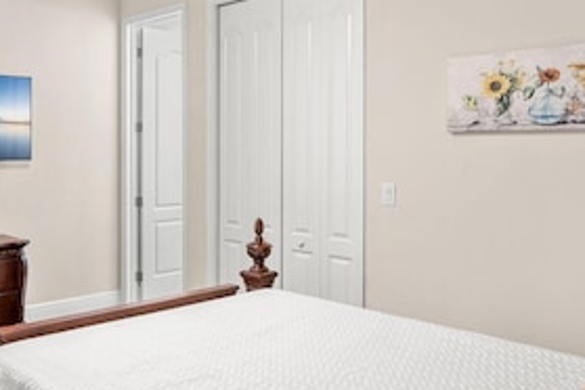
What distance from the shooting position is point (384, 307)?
11.8ft

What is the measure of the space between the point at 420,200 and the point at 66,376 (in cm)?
222

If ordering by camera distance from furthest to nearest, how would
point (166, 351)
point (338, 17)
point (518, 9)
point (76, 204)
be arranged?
point (76, 204) > point (338, 17) > point (518, 9) > point (166, 351)

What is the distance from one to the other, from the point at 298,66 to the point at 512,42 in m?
1.25

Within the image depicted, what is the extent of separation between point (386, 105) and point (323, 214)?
75 centimetres

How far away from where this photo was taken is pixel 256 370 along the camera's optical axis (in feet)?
6.22

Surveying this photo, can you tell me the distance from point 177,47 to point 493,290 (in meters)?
3.23

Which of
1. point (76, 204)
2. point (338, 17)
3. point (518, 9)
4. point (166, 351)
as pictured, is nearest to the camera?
point (166, 351)

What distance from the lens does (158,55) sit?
16.9ft

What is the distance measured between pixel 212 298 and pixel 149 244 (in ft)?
8.12

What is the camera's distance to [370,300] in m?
3.68

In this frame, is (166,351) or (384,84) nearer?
(166,351)

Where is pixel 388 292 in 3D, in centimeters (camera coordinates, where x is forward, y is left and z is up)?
(360, -47, -50)

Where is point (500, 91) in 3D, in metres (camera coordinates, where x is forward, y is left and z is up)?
(3.19, -0.91, 0.48)

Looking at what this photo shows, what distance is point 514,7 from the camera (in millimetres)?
3139

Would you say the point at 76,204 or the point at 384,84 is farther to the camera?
the point at 76,204

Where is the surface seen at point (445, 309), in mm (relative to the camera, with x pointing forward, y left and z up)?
(3419, -710, -551)

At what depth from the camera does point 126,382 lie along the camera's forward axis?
1687 mm

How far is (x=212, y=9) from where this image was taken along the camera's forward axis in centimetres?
434

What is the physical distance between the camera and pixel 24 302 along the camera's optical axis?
411cm

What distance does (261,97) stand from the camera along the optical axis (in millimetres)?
4172

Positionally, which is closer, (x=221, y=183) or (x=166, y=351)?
(x=166, y=351)

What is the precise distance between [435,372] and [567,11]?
70.6 inches
